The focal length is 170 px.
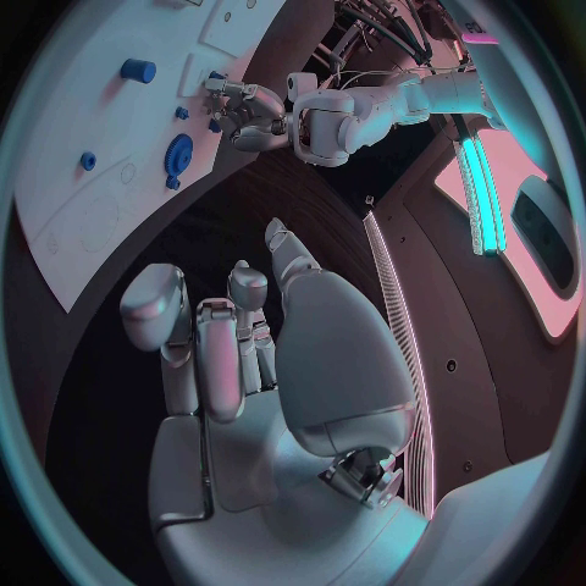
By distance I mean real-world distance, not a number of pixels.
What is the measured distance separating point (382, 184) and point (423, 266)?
1.54m

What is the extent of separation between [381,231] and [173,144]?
8.741 feet

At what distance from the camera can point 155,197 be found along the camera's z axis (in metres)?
0.21

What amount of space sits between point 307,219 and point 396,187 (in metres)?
1.98

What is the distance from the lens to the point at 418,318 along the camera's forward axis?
1.32 m

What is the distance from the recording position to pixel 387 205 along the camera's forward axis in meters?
2.25

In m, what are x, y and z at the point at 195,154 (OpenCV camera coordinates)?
(-0.183, -0.221, 0.252)

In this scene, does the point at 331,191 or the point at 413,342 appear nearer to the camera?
the point at 413,342

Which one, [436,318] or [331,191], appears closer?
[436,318]

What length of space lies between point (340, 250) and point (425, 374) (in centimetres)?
122.1

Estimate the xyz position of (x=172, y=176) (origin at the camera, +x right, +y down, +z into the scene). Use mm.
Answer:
(-196, -160, 213)

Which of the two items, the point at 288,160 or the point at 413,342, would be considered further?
the point at 288,160

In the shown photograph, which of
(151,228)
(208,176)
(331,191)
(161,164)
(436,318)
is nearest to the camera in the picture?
(161,164)

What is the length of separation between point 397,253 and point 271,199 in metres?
1.66

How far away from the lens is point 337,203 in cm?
218.6

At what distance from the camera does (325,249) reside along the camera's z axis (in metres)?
1.39

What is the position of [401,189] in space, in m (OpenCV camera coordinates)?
(1.763, -1.300, 2.029)

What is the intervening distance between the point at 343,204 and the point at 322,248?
140.5 cm

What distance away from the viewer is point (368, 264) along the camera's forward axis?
1919mm

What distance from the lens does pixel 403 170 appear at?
202.3 cm

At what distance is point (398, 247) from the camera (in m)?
1.82

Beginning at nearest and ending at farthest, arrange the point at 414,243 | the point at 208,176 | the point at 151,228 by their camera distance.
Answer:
the point at 151,228 < the point at 208,176 < the point at 414,243

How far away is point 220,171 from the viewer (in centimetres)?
41.1
